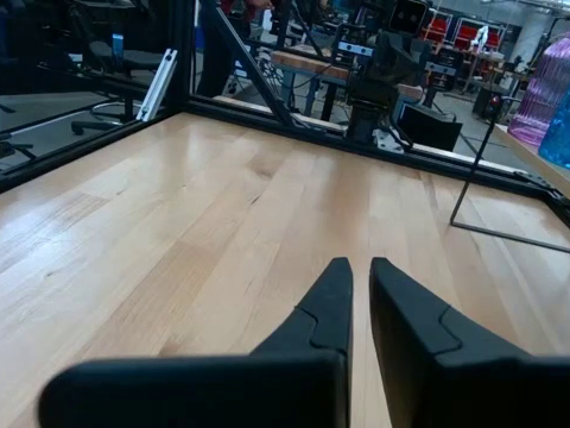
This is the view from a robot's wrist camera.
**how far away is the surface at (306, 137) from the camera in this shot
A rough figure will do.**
Roughly 74 cm.

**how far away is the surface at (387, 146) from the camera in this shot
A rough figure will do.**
Roughly 73 cm.

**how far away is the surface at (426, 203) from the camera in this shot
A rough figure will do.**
Roughly 58 cm.

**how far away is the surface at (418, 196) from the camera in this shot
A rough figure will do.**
Roughly 59 cm.

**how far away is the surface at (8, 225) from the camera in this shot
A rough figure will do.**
Roughly 36 cm.

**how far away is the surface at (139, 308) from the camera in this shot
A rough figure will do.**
Roughly 30 cm.

